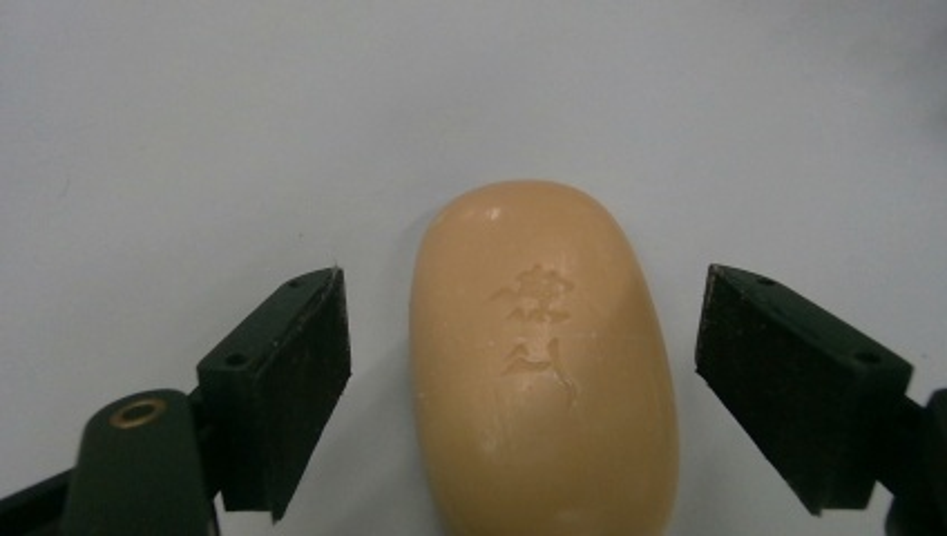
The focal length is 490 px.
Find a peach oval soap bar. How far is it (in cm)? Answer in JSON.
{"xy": [543, 396], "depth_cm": 9.7}
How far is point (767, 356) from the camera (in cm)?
7.8
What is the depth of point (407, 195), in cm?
14.9
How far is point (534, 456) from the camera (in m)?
0.094
